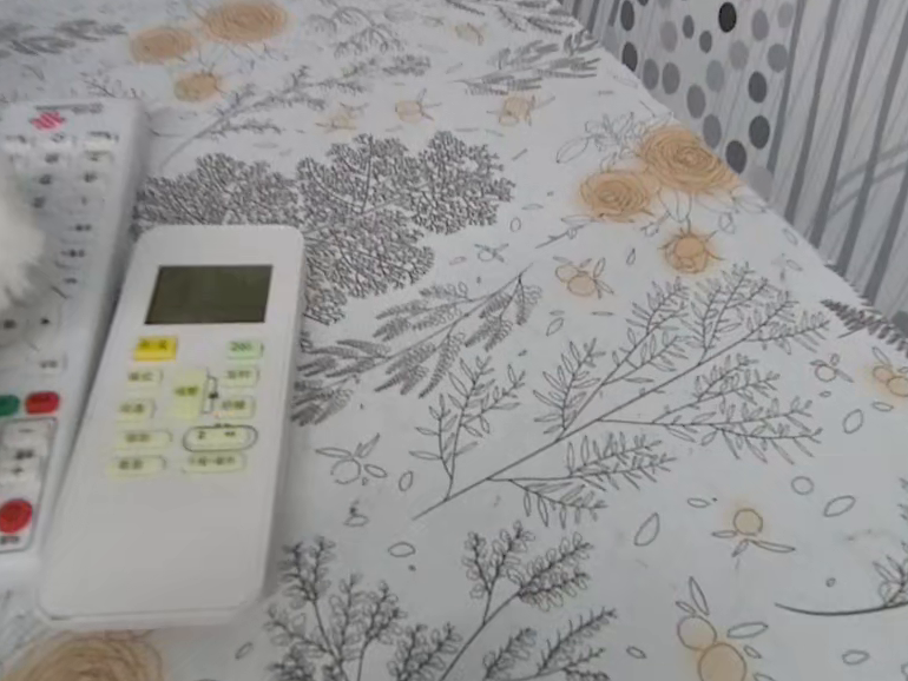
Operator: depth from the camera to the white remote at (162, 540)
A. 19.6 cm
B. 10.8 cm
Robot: A
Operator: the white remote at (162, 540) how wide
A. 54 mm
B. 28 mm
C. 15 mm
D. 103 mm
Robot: A
